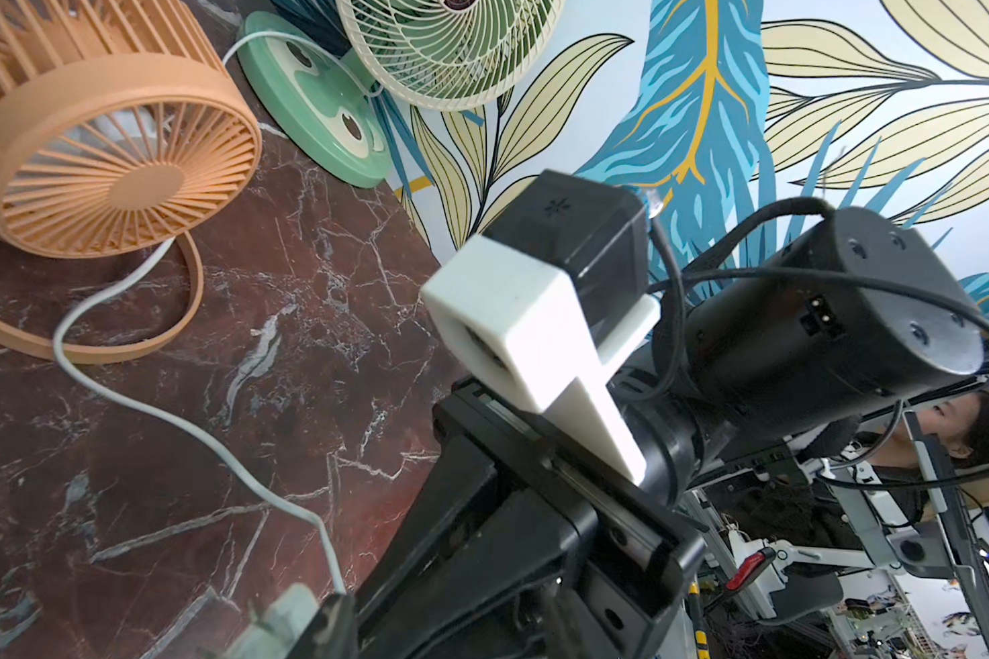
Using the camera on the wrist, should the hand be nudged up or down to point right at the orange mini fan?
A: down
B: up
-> B
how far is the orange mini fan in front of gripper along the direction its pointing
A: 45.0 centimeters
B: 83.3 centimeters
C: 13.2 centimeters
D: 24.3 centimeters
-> C
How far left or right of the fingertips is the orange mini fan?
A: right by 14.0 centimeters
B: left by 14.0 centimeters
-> B
